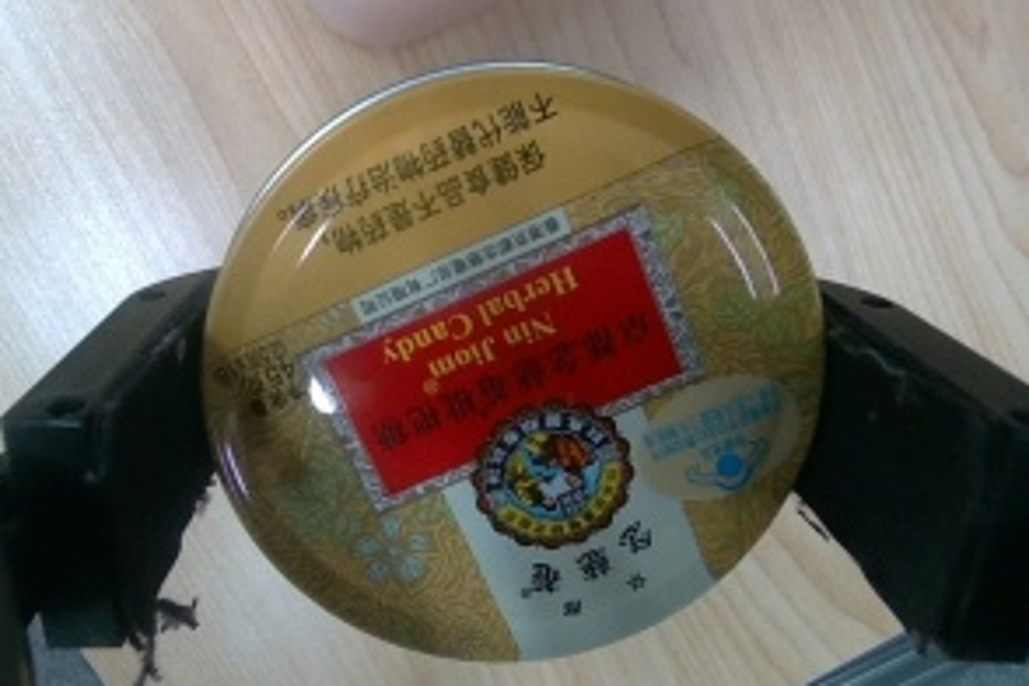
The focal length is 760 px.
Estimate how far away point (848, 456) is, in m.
0.084
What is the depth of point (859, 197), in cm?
25.0
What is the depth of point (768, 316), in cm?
8.2
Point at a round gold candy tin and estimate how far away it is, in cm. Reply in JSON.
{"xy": [512, 365], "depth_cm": 8.1}
